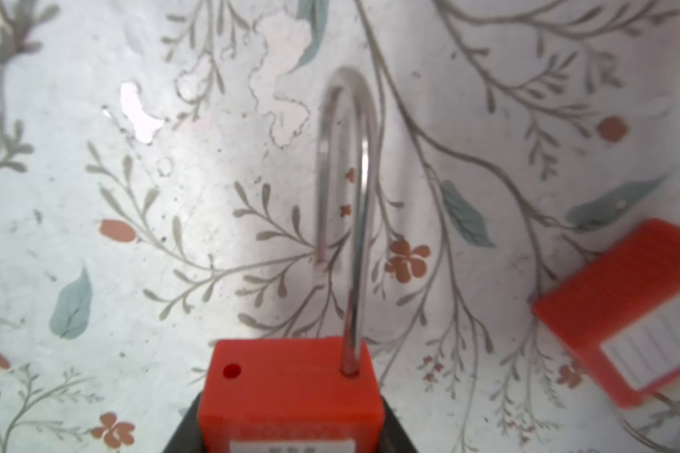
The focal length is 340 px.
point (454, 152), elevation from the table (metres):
0.00
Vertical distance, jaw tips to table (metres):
0.03
